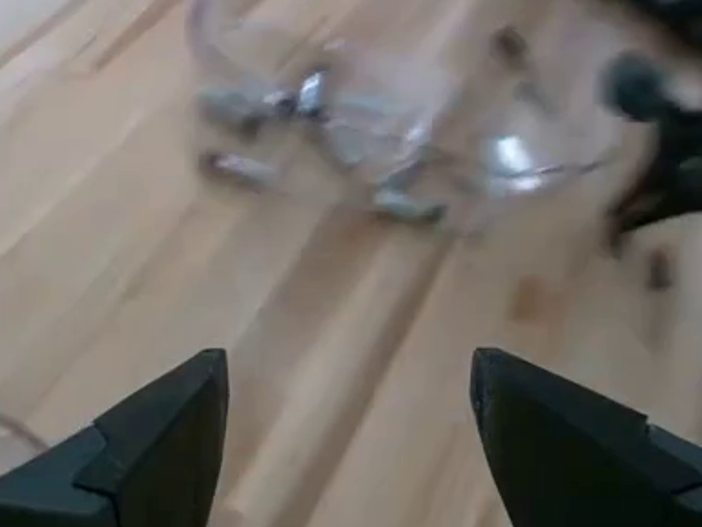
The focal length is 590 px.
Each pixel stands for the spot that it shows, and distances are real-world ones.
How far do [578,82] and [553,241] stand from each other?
18.4 cm

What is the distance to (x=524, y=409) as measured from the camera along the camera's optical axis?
0.289 feet

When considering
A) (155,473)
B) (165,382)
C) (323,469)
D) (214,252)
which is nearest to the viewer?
(155,473)

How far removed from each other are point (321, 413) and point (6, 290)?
0.620ft

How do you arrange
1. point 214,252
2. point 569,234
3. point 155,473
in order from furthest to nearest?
1. point 569,234
2. point 214,252
3. point 155,473

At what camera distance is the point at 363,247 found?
1.312 ft

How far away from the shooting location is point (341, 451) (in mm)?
337

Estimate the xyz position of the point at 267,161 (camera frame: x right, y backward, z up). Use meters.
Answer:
(-0.058, -0.402, 0.070)

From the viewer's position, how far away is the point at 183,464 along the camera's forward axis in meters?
0.074

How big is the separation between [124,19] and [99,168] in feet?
0.416

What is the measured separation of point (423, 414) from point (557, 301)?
0.143 m

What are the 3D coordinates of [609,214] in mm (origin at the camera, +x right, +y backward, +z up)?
(209, -495, 40)

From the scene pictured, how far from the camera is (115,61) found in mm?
393

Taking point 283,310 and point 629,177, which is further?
point 629,177

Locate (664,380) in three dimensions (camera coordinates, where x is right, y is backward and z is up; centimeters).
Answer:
(22.7, -44.4, -8.5)

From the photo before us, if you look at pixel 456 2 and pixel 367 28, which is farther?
pixel 456 2

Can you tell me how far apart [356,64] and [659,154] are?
0.228m

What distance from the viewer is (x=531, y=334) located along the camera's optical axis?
0.418 m

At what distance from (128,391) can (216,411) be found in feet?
0.797

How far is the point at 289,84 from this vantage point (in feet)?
1.433

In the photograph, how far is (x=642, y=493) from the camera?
65 millimetres

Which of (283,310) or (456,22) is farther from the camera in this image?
(456,22)

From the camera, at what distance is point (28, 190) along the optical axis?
33.5 centimetres
